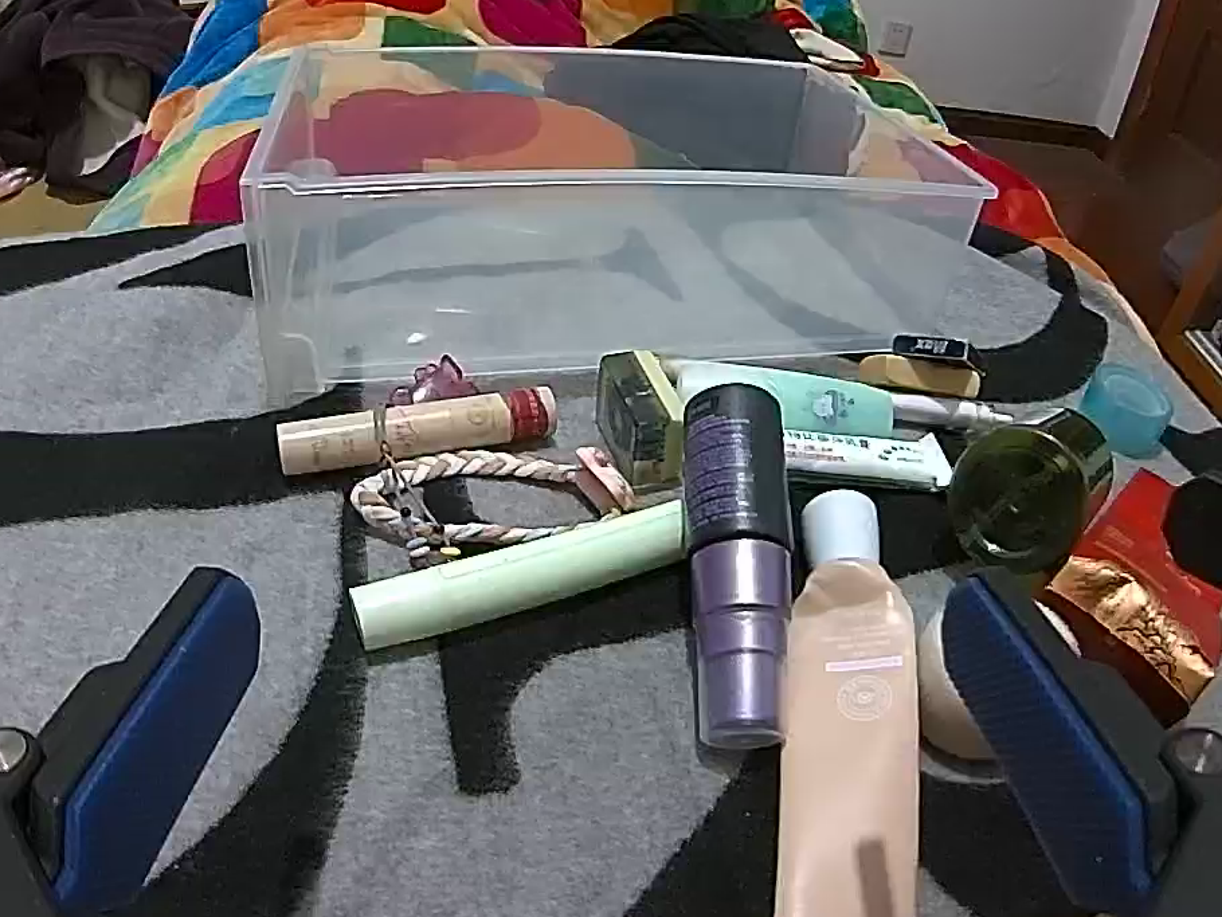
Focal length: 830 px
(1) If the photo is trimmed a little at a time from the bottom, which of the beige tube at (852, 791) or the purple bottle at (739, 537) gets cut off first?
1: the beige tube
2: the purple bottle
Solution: 1
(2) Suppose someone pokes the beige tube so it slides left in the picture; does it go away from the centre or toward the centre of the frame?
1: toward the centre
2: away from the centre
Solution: 1
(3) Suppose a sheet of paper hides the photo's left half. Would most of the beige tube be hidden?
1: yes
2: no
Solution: 2
